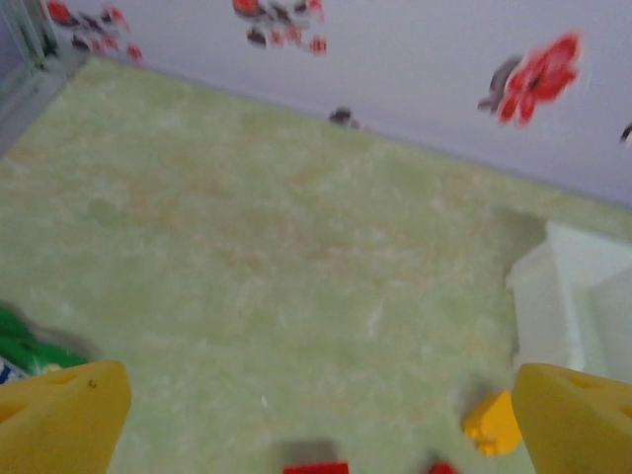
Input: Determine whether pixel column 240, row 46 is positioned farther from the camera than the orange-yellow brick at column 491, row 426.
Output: yes
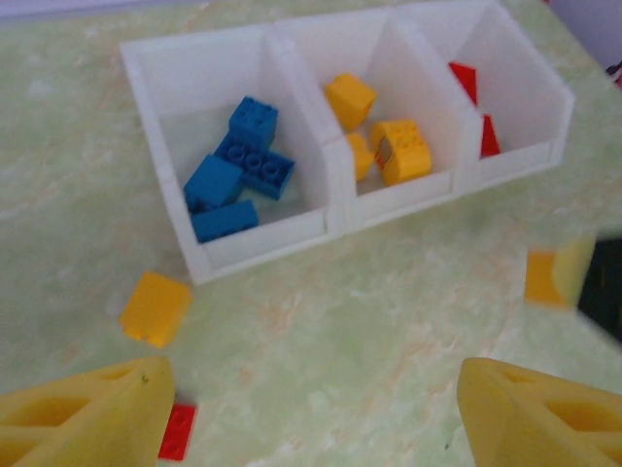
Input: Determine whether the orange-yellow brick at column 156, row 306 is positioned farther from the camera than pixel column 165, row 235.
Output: no
